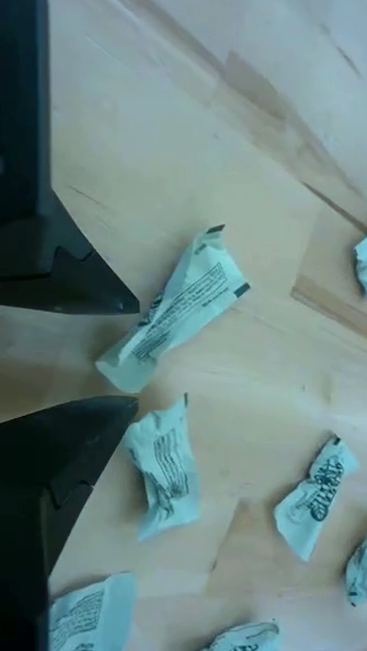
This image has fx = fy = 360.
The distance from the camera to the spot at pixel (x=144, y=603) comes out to 0.134m.
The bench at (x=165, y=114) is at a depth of 0.111m.
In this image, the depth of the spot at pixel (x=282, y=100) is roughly 0.131m.
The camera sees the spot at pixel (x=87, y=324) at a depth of 0.109m.
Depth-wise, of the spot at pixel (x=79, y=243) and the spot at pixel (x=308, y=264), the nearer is the spot at pixel (x=79, y=243).
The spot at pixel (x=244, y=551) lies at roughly 0.157m from the camera.
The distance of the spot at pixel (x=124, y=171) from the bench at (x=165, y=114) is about 0.024m.
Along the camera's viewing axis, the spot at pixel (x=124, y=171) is 0.108m out.
